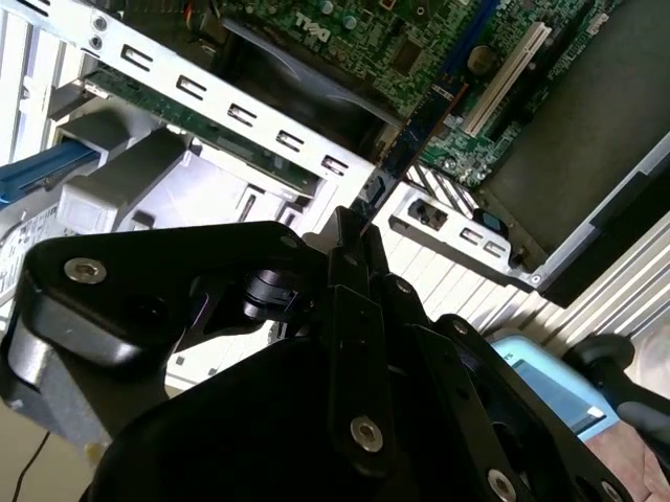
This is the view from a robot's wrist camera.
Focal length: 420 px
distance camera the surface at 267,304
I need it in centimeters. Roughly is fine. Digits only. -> 11
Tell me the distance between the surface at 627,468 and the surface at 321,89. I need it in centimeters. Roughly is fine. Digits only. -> 95
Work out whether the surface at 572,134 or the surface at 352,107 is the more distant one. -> surface at 572,134
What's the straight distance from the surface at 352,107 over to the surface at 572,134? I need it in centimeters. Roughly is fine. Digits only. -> 18
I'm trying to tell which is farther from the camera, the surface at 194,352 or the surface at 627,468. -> surface at 627,468
